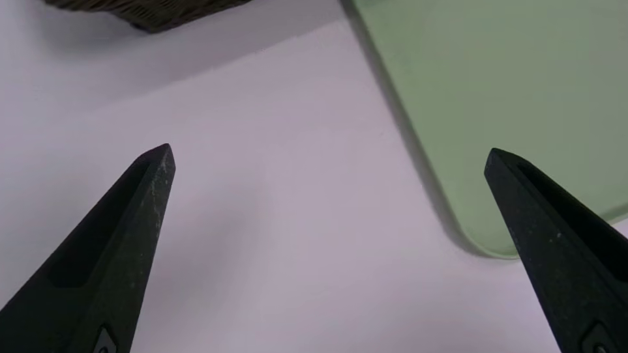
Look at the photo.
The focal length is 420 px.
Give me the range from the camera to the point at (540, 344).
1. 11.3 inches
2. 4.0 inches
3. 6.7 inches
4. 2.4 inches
1
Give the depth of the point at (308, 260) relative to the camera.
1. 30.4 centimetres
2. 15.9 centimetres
1
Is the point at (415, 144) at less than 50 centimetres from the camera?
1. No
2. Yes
2
